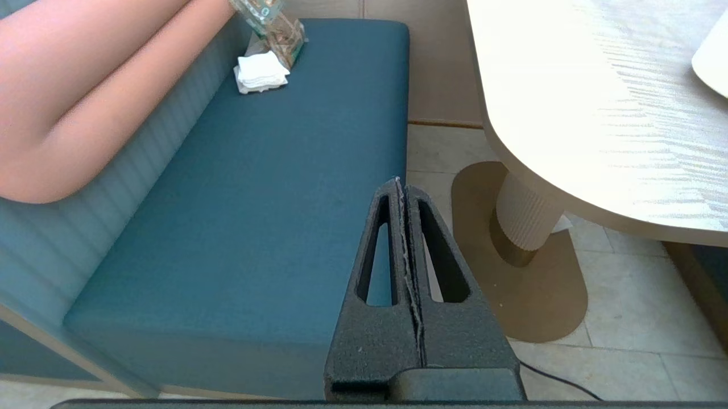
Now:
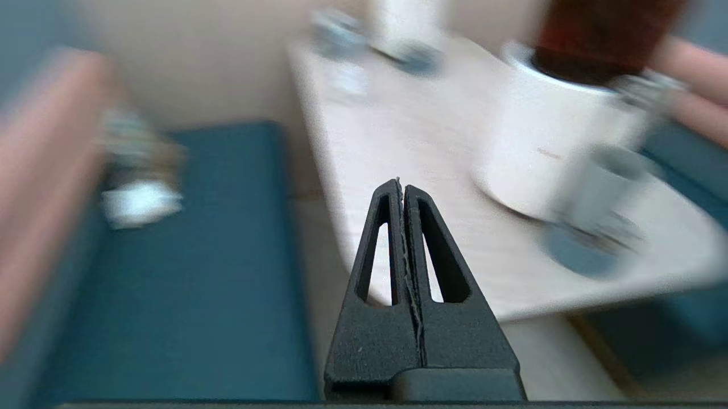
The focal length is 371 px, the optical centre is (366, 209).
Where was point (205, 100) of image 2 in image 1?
out of view
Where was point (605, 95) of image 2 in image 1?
out of view
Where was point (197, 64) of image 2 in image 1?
out of view
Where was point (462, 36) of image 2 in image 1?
out of view
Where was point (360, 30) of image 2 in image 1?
out of view
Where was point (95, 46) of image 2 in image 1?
out of view
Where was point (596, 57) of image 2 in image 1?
out of view
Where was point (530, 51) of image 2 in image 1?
out of view
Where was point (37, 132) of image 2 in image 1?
out of view
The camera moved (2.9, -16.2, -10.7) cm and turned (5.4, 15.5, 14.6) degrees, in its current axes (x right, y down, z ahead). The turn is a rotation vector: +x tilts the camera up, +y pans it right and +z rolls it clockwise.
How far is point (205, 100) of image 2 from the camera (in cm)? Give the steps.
Match in image 1: out of view, so can't triangulate
Depth: about 145.2 cm
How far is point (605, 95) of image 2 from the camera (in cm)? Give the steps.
Match in image 1: out of view, so can't triangulate
Depth: about 49.3 cm
